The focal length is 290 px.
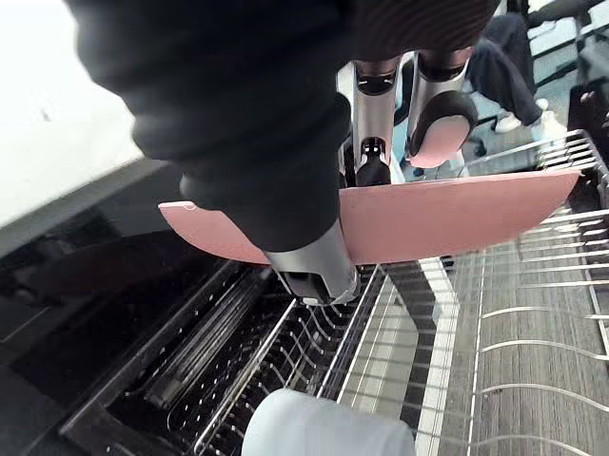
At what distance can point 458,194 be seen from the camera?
0.091m

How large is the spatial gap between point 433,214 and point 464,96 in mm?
37

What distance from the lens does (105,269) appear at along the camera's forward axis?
223 millimetres

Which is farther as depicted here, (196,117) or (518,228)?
(518,228)

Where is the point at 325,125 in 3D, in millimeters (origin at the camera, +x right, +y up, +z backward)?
(6, 24, -60)

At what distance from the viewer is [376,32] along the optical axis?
58mm

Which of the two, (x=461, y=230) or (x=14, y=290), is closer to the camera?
(x=461, y=230)

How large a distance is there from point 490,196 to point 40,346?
267mm

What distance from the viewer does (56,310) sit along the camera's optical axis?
20.0cm

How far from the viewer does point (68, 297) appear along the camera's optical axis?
0.675ft

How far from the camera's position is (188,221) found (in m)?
0.127

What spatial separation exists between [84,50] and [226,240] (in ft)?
0.282

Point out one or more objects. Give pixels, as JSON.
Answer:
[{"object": "pale cup", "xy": [327, 429]}]

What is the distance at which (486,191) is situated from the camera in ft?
0.295

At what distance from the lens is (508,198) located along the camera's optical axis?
0.299ft

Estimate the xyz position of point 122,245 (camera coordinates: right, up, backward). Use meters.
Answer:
(-0.141, -0.005, -0.231)

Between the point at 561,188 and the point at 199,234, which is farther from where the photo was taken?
the point at 199,234
